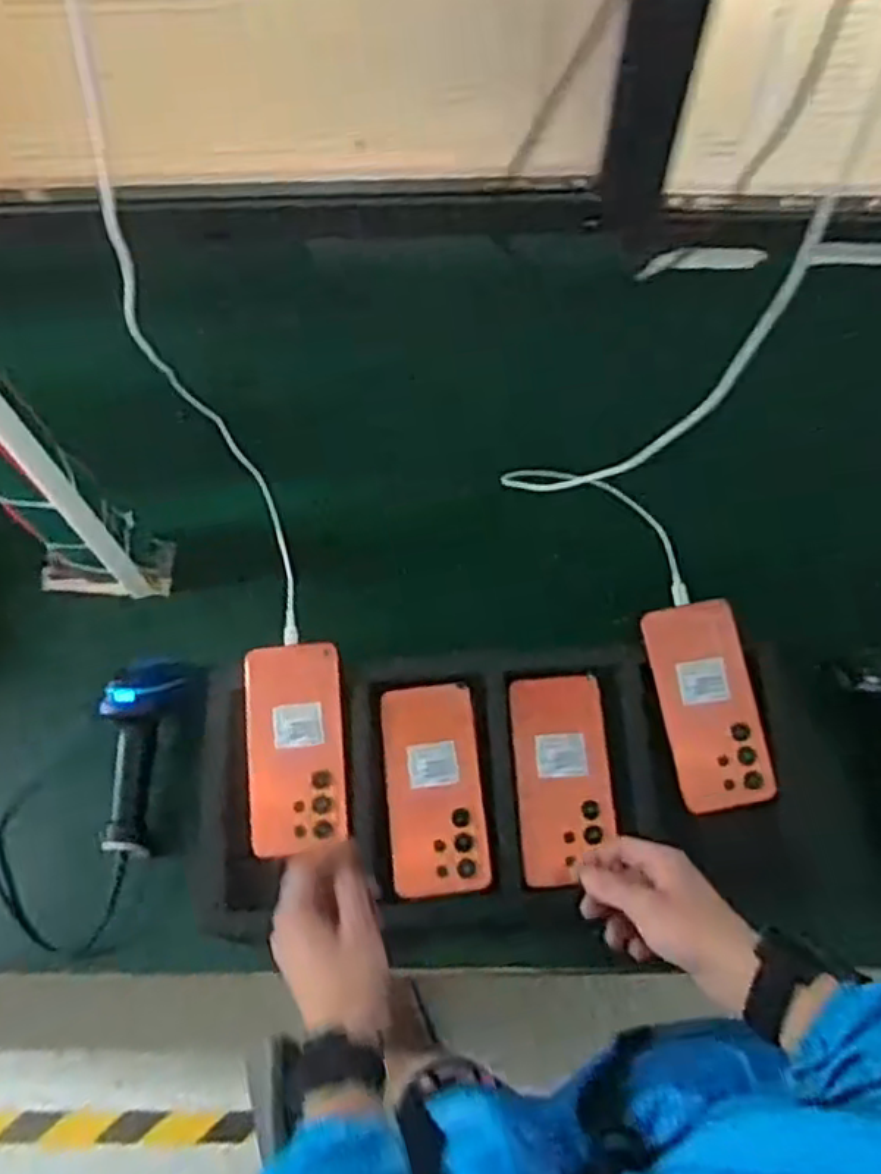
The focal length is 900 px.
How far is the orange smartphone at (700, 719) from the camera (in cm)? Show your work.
Opposite edges: (681, 605), (732, 809)
Real span parallel to the image plane ~ 17.5 cm
Apparent span = sqrt((732 - 681)**2 + (809 - 605)**2) = 210 px
Depth = focal length * real span / apparent span = 900 * 17.5 / 210 = 75.0 cm
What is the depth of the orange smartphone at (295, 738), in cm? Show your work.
Opposite edges: (290, 644), (298, 853)
Real span parallel to the image plane ~ 17.2 cm
Apparent span = sqrt((298 - 290)**2 + (853 - 644)**2) = 209 px
Depth = focal length * real span / apparent span = 900 * 17.2 / 209 = 74.1 cm
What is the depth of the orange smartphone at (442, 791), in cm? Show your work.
Opposite edges: (423, 685), (444, 897)
Real span parallel to the image plane ~ 17.5 cm
Apparent span = sqrt((444 - 423)**2 + (897 - 685)**2) = 213 px
Depth = focal length * real span / apparent span = 900 * 17.5 / 213 = 73.9 cm
